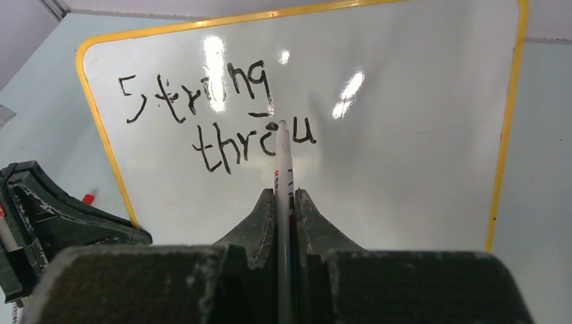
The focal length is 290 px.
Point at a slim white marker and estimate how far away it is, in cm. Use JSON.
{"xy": [282, 134], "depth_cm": 16.6}
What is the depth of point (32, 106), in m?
0.54
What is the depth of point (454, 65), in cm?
22.4
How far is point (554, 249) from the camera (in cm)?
32.1
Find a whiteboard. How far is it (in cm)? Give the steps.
Location: (386, 77)
Edge pixels: (96, 124), (509, 124)
Apparent size = 509 - 96 = 413 px
Actual size ≈ 35.2 cm
Depth = focal length * actual size / apparent size = 290 * 35.2 / 413 = 24.7 cm
